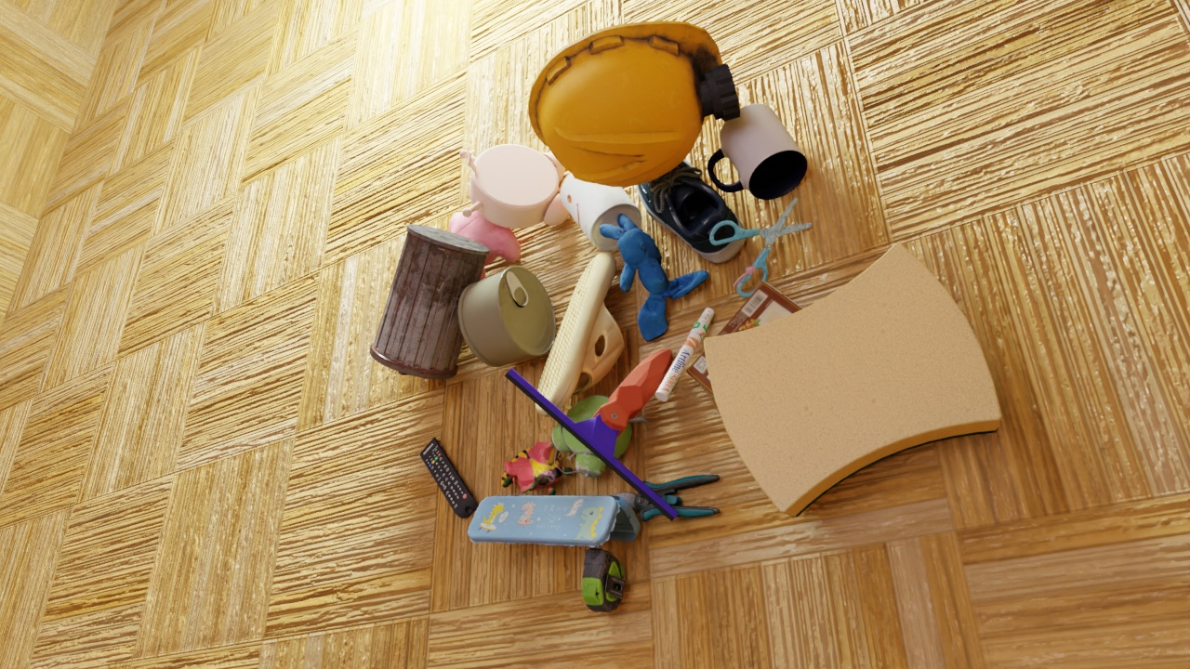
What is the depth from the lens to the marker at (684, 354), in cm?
102.8
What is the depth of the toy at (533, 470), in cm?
109.8
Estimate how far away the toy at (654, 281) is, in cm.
110.6
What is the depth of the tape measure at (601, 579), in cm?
96.7
